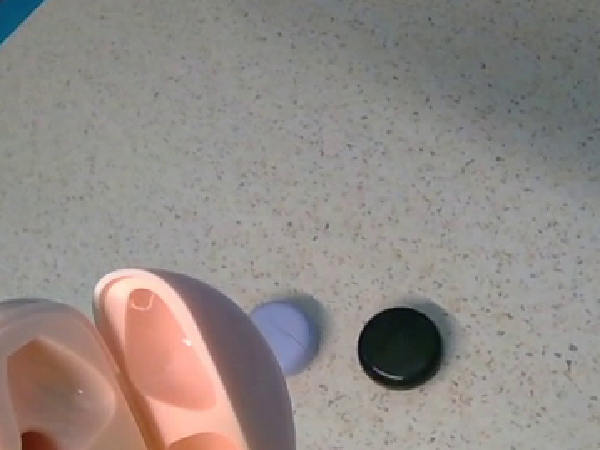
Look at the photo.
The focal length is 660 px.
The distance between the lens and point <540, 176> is 42.6 cm.
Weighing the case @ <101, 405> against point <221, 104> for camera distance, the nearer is the case @ <101, 405>.
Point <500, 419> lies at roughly 35.8 cm from the camera.
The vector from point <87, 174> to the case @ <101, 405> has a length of 47.4 cm.
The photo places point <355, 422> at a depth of 37.7 cm.
